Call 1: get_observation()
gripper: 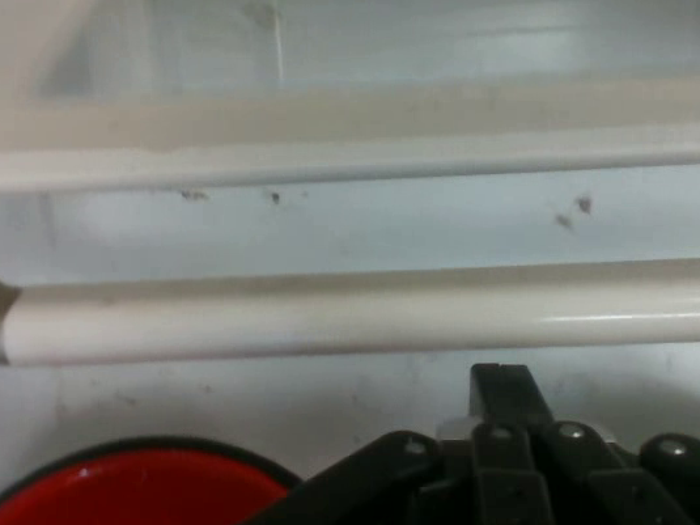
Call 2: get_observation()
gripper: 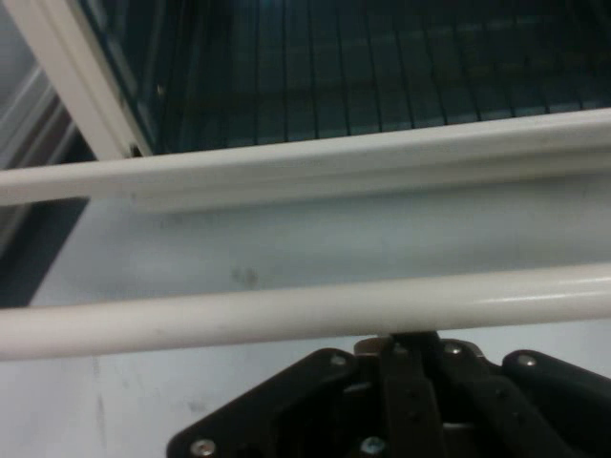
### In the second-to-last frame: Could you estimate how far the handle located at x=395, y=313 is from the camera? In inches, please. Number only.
7.6

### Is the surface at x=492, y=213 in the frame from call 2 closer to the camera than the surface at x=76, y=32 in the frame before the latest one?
No

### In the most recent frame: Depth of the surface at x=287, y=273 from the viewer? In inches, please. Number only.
17.1

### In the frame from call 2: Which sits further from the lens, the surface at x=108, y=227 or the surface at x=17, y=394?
surface at x=108, y=227

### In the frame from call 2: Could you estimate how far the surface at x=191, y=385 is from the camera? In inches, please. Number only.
15.3

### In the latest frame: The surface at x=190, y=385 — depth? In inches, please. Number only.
15.3

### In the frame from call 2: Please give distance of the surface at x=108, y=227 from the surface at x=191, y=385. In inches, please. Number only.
6.5

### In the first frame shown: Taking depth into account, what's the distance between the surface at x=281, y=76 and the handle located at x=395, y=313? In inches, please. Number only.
8.5

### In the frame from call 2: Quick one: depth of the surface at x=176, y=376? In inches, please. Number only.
15.5

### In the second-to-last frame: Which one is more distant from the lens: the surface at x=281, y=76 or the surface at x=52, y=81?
surface at x=281, y=76

